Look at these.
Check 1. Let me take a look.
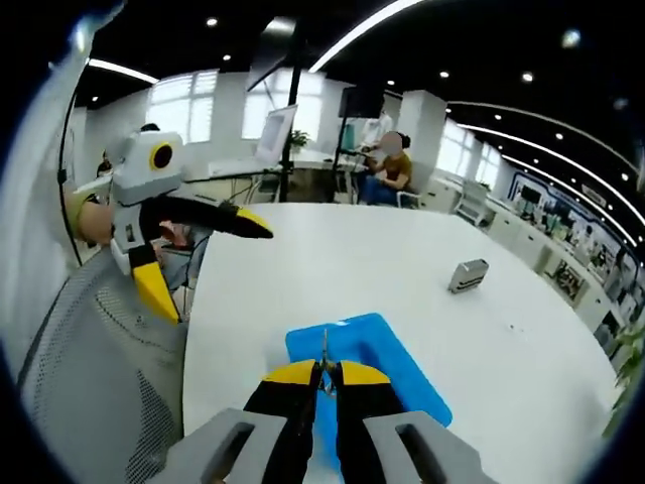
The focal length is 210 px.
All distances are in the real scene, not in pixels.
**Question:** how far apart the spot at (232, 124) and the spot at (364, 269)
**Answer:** 13.5 feet.

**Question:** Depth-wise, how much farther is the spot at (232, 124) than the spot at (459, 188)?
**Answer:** 1.8 feet.

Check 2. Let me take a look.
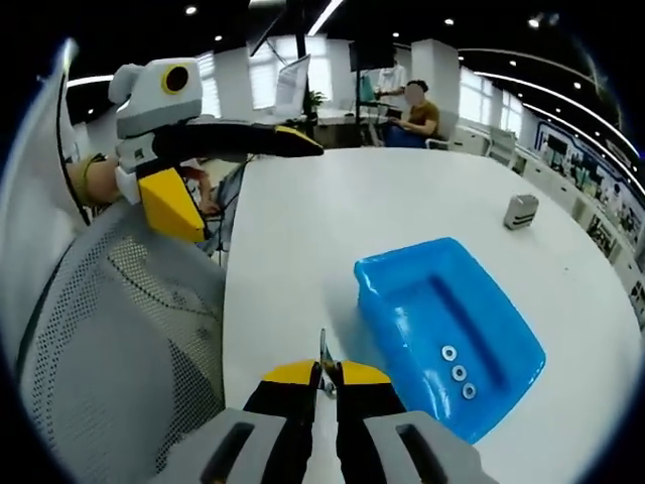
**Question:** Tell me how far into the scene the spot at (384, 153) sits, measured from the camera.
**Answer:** 2.0 feet.

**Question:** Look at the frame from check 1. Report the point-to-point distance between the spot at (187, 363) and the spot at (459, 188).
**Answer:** 11.2 feet.

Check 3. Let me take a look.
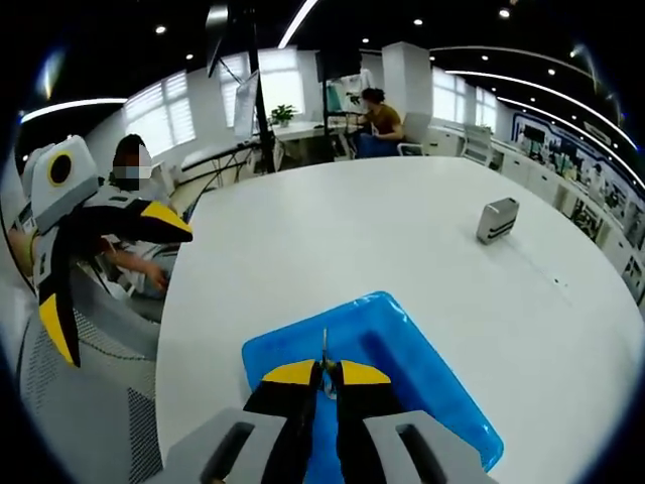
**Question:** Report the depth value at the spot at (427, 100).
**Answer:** 8.6 feet.

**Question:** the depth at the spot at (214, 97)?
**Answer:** 8.6 feet.

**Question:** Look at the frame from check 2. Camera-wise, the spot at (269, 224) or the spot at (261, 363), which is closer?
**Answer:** The spot at (261, 363).

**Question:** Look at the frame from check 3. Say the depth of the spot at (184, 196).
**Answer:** 8.9 feet.

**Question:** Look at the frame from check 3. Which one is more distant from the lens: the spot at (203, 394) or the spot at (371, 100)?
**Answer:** The spot at (371, 100).

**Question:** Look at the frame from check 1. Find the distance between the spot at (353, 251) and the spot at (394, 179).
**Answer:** 5.6 feet.

